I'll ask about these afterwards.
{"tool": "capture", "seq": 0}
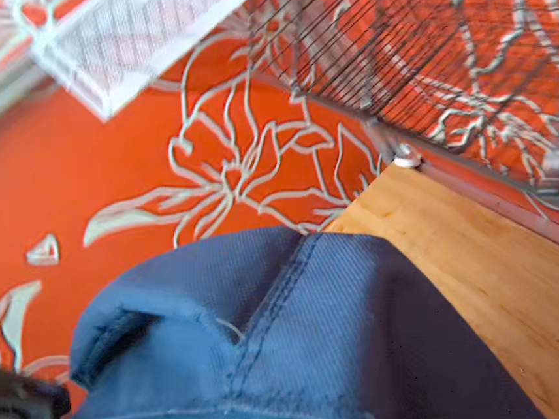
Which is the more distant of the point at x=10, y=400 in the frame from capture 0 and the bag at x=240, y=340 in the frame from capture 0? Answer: the point at x=10, y=400 in the frame from capture 0
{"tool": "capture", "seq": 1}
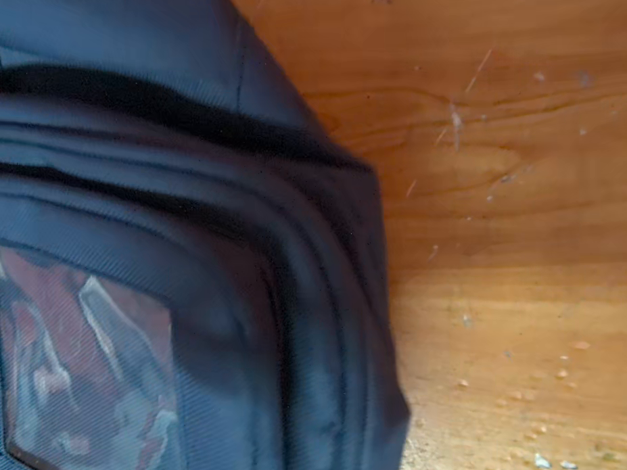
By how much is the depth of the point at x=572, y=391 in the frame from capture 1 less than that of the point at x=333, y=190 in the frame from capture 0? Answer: 65.5 centimeters
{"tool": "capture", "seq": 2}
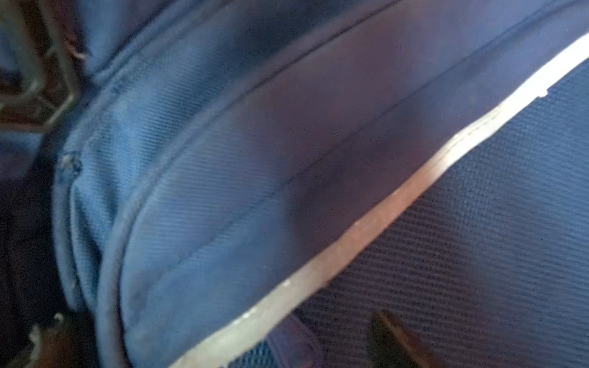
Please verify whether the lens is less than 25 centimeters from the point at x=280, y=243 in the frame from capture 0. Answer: yes
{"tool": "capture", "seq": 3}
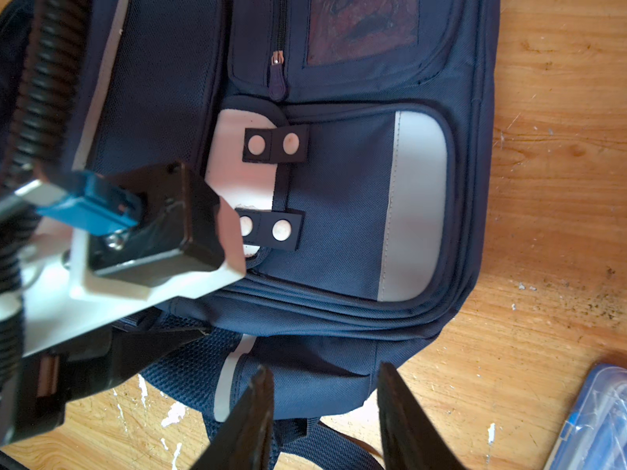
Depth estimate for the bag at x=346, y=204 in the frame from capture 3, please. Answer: 16.7 centimeters
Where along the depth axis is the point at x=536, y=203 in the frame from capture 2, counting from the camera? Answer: 15.1 centimeters
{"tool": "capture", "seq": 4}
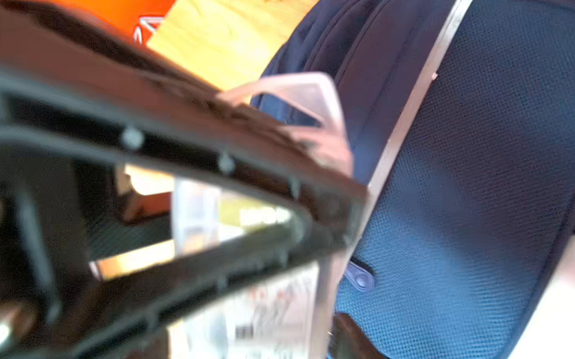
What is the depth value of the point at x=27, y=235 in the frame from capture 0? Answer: 69.6 centimeters
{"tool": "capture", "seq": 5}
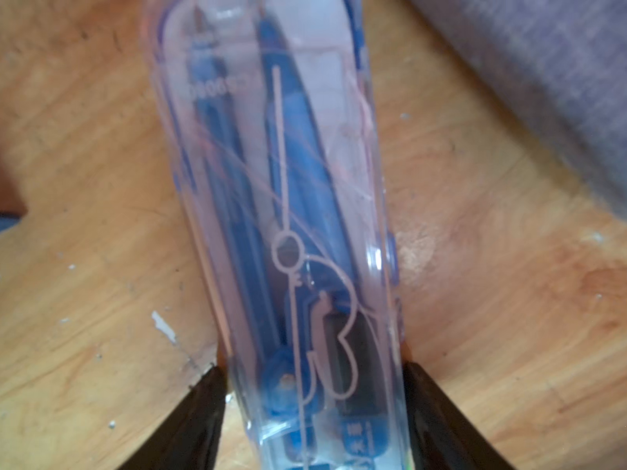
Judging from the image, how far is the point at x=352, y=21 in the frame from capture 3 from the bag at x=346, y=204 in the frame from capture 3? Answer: 12.4 centimeters
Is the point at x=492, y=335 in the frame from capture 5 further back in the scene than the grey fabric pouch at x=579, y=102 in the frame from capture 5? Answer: yes
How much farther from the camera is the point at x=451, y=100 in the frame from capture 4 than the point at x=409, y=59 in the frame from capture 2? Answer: 7.5 centimeters
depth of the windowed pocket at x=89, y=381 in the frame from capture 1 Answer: 13.2 centimeters
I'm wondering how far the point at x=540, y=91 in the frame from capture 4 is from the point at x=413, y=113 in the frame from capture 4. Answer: 7.2 centimeters
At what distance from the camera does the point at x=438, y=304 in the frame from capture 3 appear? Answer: 15.4 centimeters
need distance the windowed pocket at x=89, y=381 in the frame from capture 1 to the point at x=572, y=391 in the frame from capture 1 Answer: 14.6 centimeters
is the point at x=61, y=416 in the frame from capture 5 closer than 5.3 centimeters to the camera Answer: no
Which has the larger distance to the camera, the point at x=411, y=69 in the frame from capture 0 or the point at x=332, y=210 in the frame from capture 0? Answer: the point at x=332, y=210 in the frame from capture 0
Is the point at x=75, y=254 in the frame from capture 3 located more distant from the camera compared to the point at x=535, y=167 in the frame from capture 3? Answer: no
